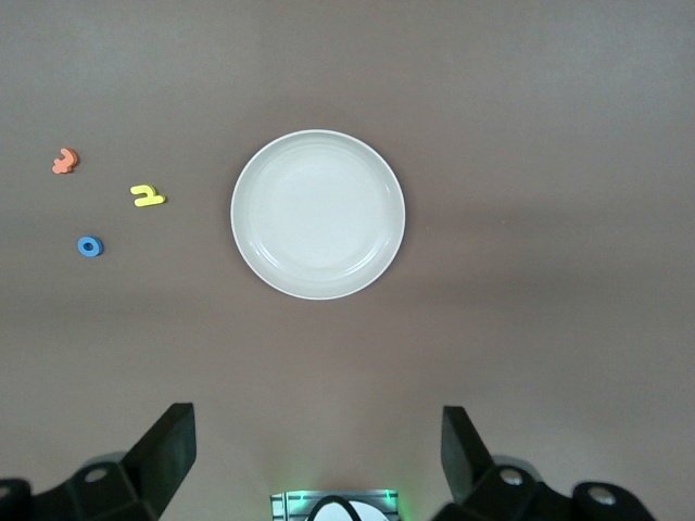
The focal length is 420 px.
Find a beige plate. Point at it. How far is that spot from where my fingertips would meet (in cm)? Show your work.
Where the fingertips would meet: pixel (322, 415), depth ≈ 16.4 cm
Beige plate: pixel (318, 213), depth ≈ 49.8 cm
Forward = object depth - fingertip depth = 49.8 - 16.4 = 33.4 cm
Right of the fingertips ≈ -2.6 cm
Down from the fingertips ≈ -11.8 cm
Distance = sqrt(forward^2 + right^2 + down^2) = sqrt(33.4^2 + (-2.6)^2 + (-11.8)^2) = 35.5 cm
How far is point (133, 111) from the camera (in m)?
0.458
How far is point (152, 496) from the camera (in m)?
0.117
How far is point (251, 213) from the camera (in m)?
0.488
